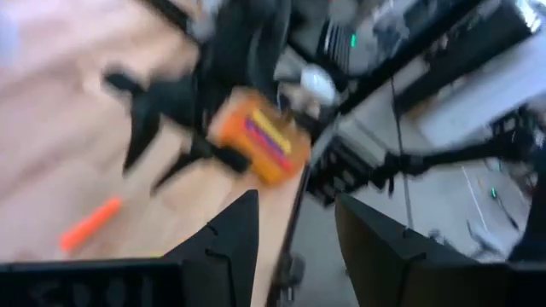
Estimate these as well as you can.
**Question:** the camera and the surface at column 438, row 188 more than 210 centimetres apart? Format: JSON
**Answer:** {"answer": true}

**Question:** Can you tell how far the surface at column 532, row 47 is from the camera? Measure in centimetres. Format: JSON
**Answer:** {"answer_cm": 314.0}

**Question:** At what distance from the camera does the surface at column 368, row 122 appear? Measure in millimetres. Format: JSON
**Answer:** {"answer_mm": 3240}

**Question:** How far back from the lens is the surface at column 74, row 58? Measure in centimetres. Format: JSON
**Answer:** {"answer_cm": 47.9}

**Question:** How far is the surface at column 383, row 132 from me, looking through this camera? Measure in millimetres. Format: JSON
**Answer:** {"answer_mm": 3338}

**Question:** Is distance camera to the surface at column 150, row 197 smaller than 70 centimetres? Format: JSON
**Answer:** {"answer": true}

